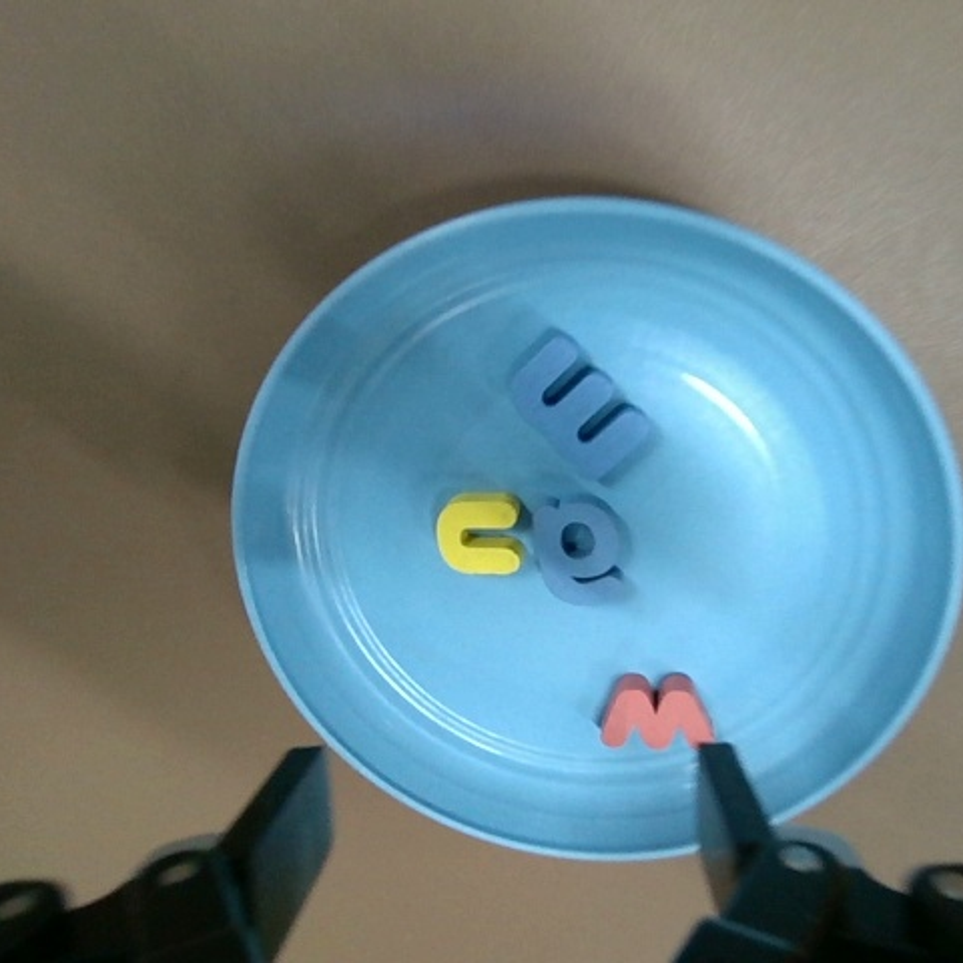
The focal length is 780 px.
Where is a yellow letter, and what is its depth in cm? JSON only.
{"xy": [468, 552], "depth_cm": 22.7}
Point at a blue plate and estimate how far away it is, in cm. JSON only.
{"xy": [789, 506], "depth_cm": 21.8}
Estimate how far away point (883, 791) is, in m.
0.257
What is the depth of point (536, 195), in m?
0.201
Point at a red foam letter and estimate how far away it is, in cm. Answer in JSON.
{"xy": [632, 711], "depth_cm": 24.3}
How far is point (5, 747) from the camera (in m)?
0.288
